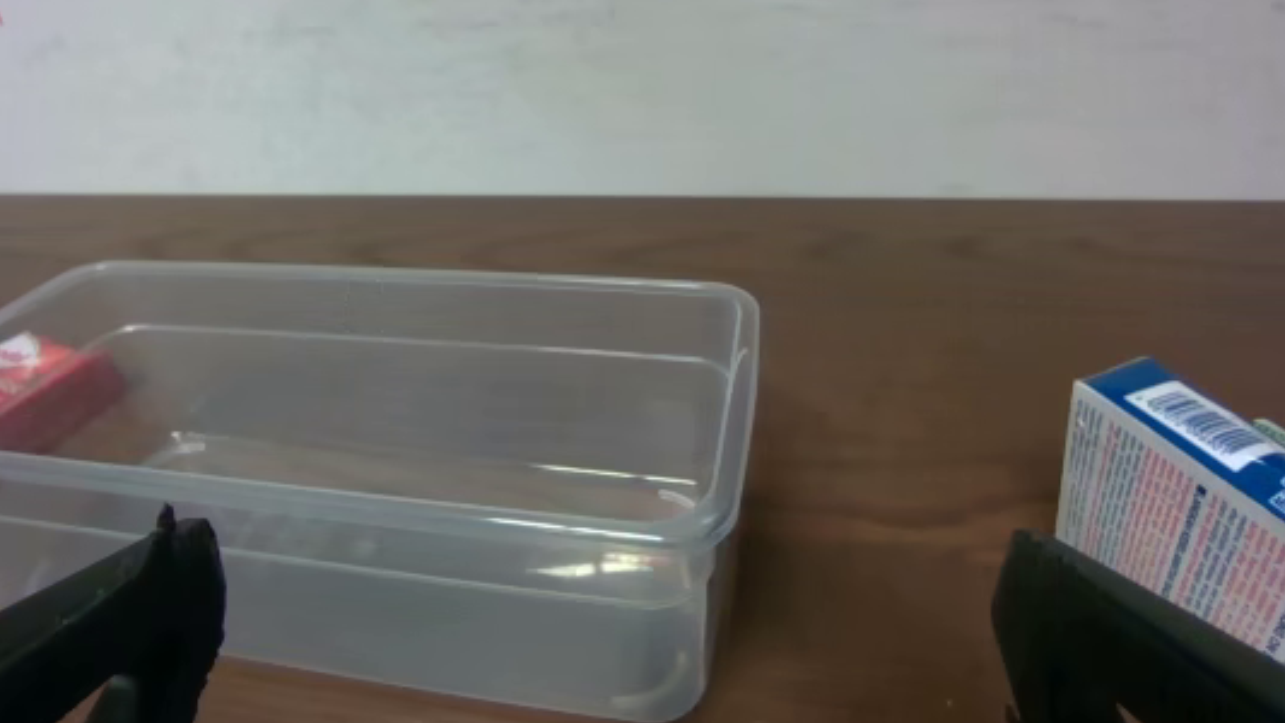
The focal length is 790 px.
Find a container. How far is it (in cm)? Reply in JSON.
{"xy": [452, 439], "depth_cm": 35.9}
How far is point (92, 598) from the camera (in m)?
0.07
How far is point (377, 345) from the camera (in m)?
0.33
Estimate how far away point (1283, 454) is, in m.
0.19
